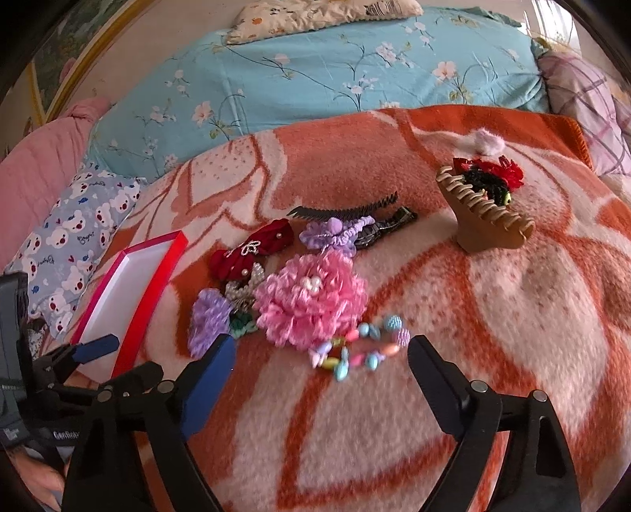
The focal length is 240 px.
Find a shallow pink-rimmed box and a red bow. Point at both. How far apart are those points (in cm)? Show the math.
Shallow pink-rimmed box: pixel (123, 303), depth ≈ 28.3 cm
Red bow: pixel (228, 265), depth ≈ 28.4 cm
Difference in the image plane ≈ 19.9 cm
Depth difference = 28.4 - 28.3 = 0.1 cm
Distance = sqrt(difference in the image plane^2 + depth difference^2) = sqrt(19.9^2 + 0.1^2) = 19.9 cm
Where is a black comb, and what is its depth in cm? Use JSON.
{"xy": [303, 210], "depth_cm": 29.3}
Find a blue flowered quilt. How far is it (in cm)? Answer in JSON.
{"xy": [213, 93], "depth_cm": 41.3}
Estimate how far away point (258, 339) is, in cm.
19.6
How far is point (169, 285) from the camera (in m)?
0.294
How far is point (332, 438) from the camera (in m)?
0.123
